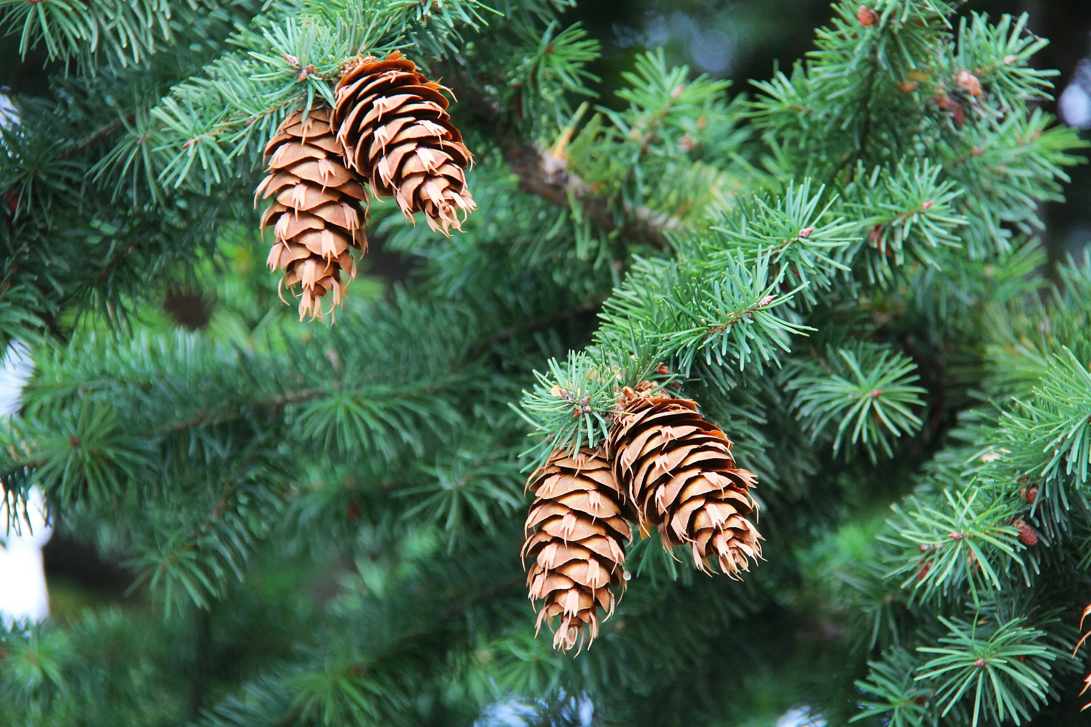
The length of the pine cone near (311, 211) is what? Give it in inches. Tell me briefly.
Tip to tip, the pine cone near (311, 211) measures about 2.4 in.
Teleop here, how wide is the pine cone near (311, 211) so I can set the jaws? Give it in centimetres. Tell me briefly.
The pine cone near (311, 211) has a width of 3.2 cm.
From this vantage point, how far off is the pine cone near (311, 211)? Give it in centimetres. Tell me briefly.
The range from the camera to the pine cone near (311, 211) is 30.7 cm.
